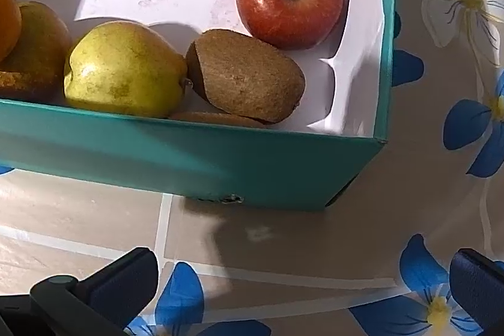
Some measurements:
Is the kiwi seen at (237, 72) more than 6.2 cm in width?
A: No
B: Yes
A: No
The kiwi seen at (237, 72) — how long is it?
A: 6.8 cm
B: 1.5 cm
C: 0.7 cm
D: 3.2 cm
A: 6.8 cm
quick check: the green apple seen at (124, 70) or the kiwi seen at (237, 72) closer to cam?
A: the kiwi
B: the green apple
B: the green apple
